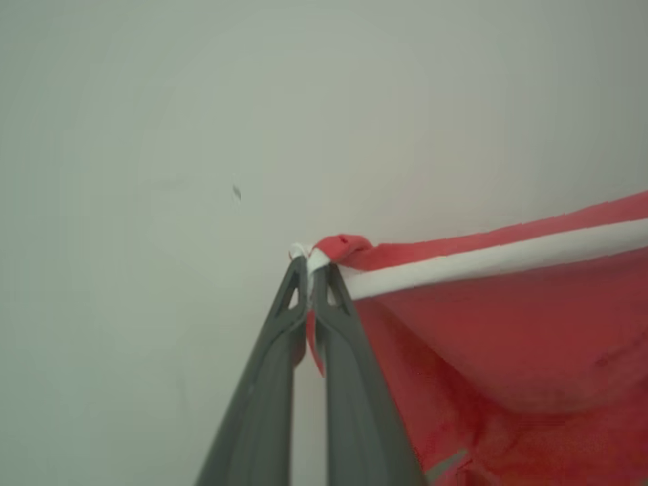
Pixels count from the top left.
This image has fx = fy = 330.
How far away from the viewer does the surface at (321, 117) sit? 0.239 m
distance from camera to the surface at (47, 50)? 0.167 m
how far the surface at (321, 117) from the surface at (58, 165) 0.170 m
